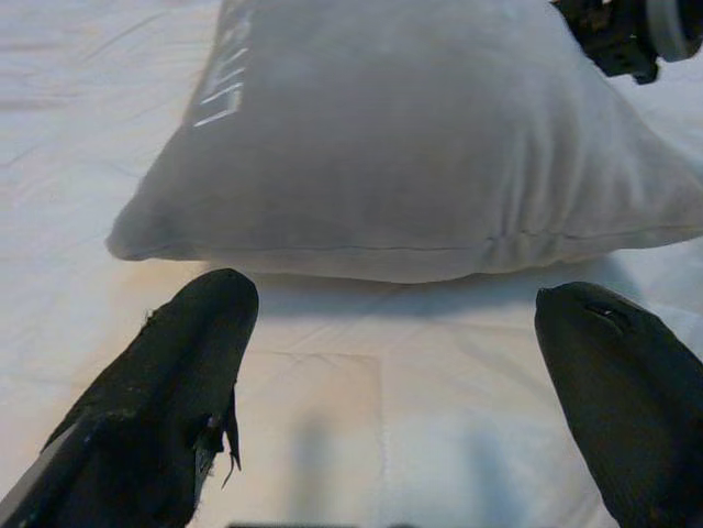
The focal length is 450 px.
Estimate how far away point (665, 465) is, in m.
0.063
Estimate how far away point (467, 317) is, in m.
0.251
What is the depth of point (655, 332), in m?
0.074
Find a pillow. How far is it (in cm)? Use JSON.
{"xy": [379, 140], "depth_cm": 17.9}
